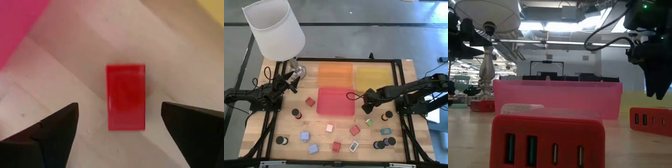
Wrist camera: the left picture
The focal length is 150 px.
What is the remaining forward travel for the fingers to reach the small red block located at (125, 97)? 0.026 metres
